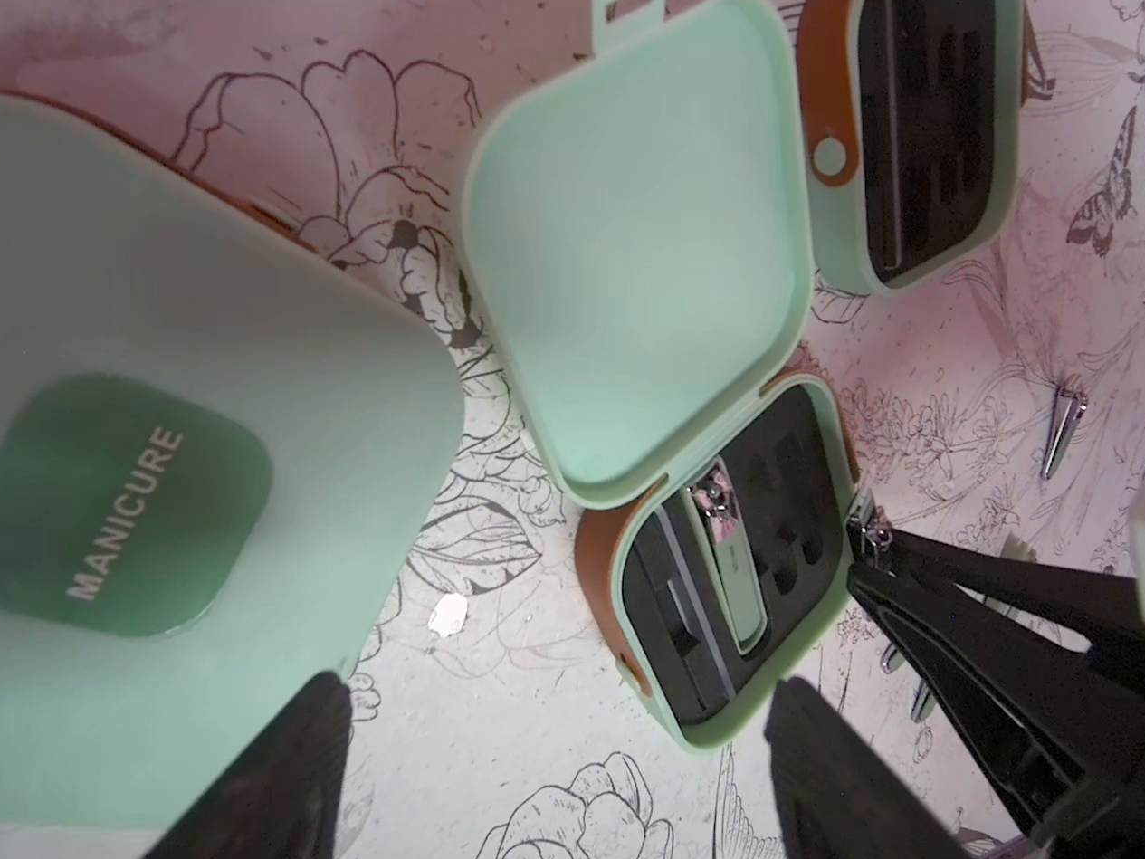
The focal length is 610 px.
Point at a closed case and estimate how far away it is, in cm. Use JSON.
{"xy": [7, 256], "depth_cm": 9.1}
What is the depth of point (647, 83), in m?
0.144
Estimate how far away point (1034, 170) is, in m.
0.295
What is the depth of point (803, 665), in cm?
26.6
